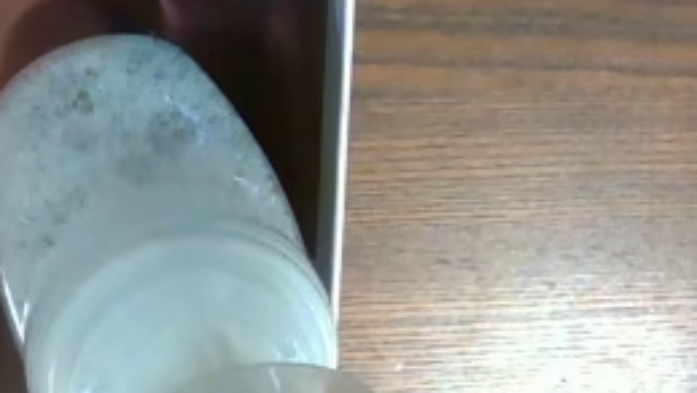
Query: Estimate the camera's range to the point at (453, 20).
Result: 244 mm
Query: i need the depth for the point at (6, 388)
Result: 233 mm
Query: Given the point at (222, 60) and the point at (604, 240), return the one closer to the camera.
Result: The point at (222, 60)
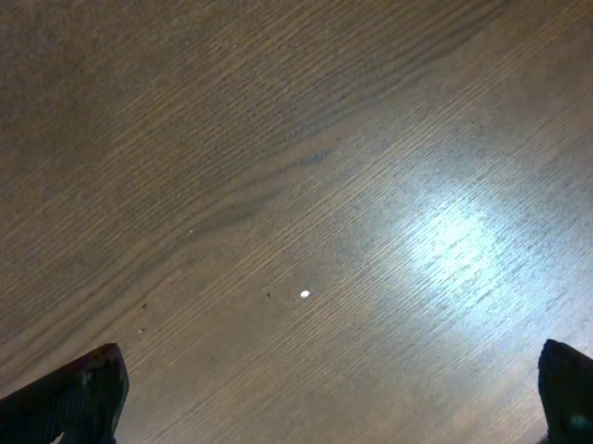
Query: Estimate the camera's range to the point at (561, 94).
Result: 252 mm
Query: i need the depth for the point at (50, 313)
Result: 216 mm
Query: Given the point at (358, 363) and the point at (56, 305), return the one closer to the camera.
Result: The point at (56, 305)
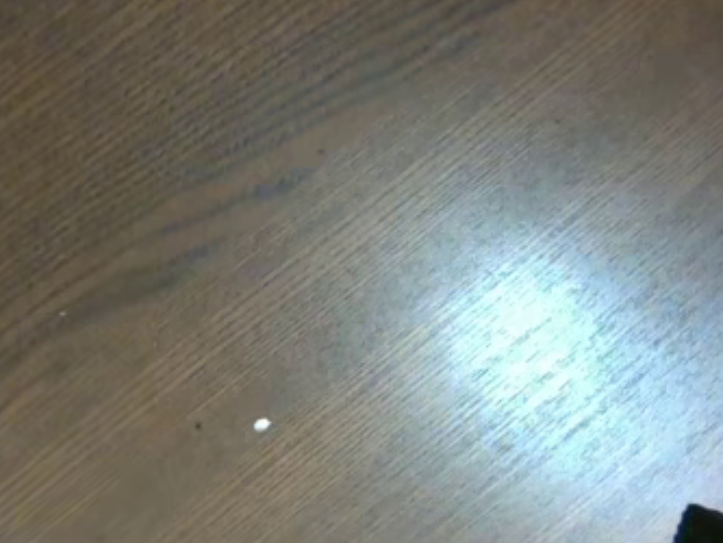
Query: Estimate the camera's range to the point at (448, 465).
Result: 273 mm
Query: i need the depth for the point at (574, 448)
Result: 293 mm
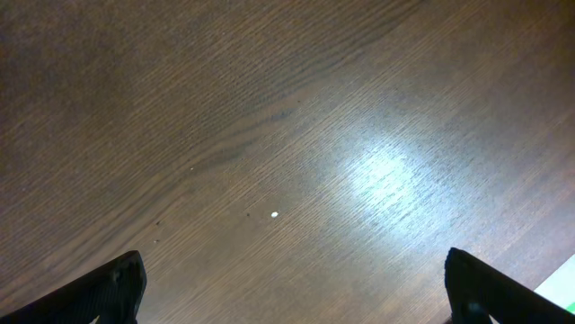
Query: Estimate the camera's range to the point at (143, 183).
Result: 211 mm
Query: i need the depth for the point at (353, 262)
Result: 279 mm
